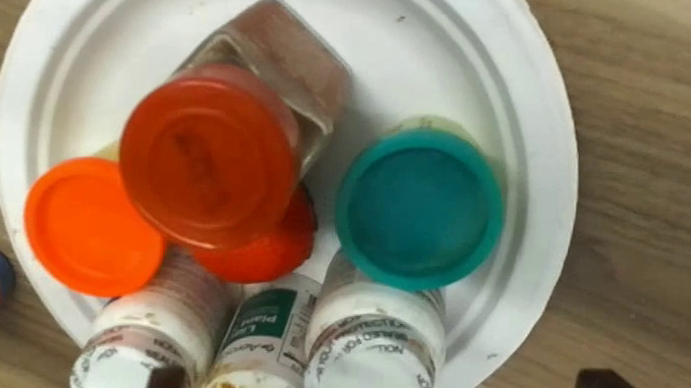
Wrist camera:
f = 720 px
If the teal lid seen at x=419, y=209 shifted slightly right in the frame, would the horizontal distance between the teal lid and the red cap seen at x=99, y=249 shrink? no
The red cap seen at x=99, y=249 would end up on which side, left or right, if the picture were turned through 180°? right
